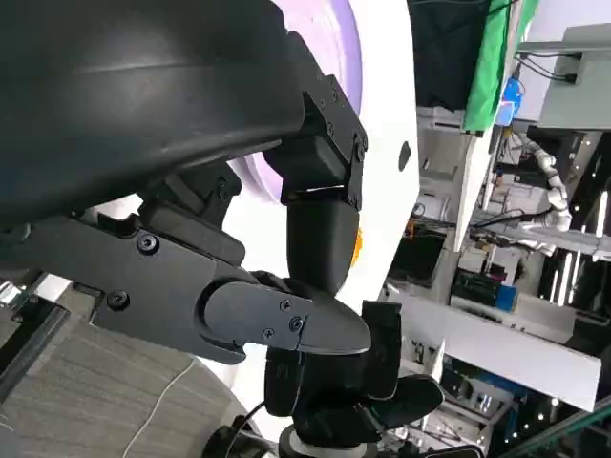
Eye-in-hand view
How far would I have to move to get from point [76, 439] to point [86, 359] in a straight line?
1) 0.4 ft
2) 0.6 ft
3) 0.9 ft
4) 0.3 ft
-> 3
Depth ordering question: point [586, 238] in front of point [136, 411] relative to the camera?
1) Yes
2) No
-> 2
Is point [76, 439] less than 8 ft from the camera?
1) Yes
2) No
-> 1
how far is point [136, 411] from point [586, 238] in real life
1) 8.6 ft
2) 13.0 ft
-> 1
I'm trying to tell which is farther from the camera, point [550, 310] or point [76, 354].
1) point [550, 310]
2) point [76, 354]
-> 1
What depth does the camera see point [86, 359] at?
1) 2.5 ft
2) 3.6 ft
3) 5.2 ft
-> 2
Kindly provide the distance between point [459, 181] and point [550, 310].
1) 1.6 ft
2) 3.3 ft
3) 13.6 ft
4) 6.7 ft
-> 3
